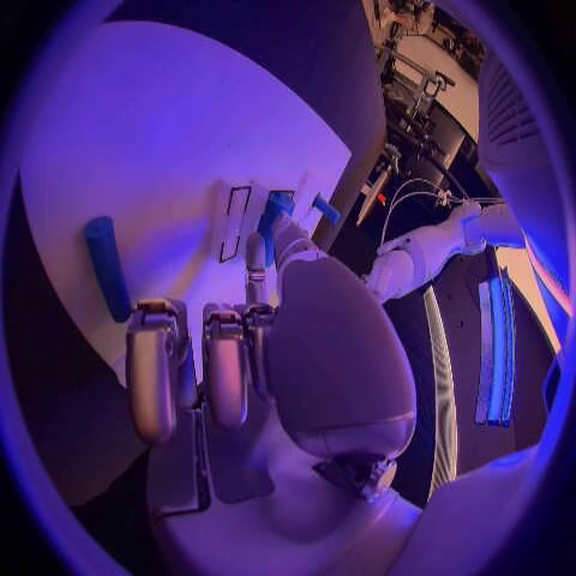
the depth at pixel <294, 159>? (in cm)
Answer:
about 14.2 centimetres
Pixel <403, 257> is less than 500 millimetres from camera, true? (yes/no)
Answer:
yes
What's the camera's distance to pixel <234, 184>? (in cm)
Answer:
about 9.6 centimetres
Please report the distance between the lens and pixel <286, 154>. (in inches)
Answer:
about 5.1 inches
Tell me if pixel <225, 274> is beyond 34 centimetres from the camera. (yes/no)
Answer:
no
